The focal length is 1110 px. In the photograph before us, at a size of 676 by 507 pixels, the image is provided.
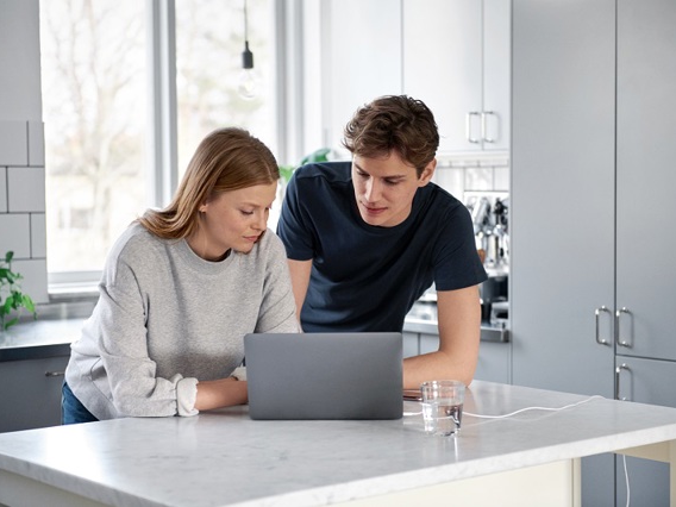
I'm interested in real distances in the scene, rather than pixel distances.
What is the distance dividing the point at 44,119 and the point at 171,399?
2376 millimetres

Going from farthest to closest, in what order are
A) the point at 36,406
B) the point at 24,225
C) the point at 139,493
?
the point at 24,225 > the point at 36,406 > the point at 139,493

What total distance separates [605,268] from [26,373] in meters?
1.82

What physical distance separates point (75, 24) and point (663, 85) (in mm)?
2212

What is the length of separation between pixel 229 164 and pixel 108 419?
0.56 meters

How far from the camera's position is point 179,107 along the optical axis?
4605 mm

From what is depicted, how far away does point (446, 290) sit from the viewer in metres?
2.51

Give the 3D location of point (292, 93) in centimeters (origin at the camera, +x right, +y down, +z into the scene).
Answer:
(-21, -72, 501)

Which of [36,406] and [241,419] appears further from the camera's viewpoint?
[36,406]

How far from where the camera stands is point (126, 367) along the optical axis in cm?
205

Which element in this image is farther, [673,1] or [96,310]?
[673,1]

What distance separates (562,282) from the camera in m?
3.67

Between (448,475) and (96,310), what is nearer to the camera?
(448,475)

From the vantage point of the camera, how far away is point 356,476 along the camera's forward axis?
1.60 meters

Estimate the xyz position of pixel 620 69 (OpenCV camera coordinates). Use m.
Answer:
(0.89, -0.58, 3.48)

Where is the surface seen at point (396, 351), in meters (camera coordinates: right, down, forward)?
(0.11, 0.18, 2.00)

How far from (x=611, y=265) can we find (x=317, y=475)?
7.00ft

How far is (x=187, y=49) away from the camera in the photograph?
182 inches

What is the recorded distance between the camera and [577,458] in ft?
7.11

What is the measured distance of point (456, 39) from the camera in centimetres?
420

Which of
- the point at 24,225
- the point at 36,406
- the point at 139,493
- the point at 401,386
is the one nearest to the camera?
the point at 139,493

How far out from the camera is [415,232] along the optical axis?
2572 mm

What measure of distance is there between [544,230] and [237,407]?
181cm
